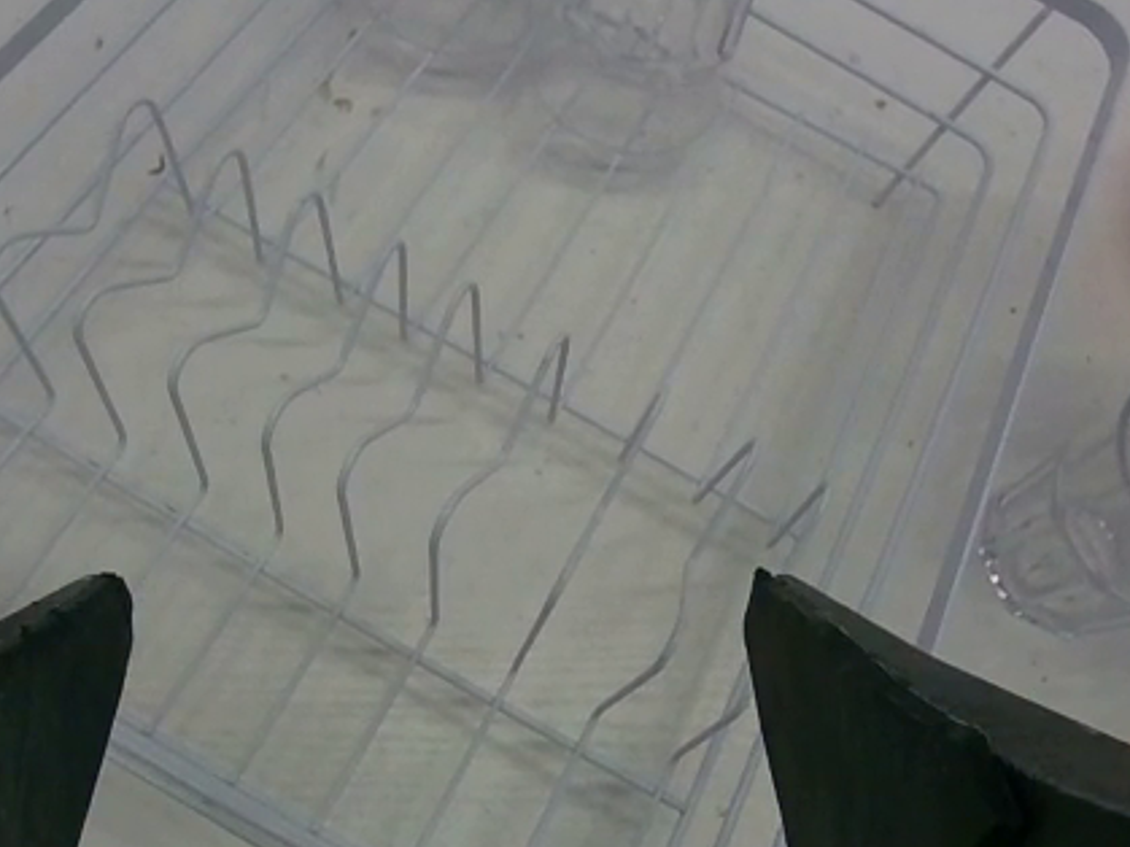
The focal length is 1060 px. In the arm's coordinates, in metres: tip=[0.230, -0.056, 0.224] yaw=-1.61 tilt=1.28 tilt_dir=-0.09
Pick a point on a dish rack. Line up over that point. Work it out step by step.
Dish rack: at (435, 419)
Spot straight below the gripper: (334, 831)
Error right in the image ≈ 0.028 m
Error up in the image ≈ 0.149 m
Image right, in the arm's axes = (cos(yaw), sin(yaw)) = (cos(-1.61), sin(-1.61)) = (-0.039, -0.999)
Image up, in the arm's axes = (-sin(yaw), cos(yaw)) = (0.999, -0.039)
Move = error right × image right + error up × image up = 0.028 × (-0.039, -0.999) + 0.149 × (0.999, -0.039) = (0.148, -0.034) m
Target = tip + move = (0.230, -0.056) + (0.148, -0.034) = (0.378, -0.090) m
Distance to move = √(0.148² + (-0.034)²) = 0.152 m
Already lined up (within 0.02 m)? 0.152 ≥ 0.02, so no
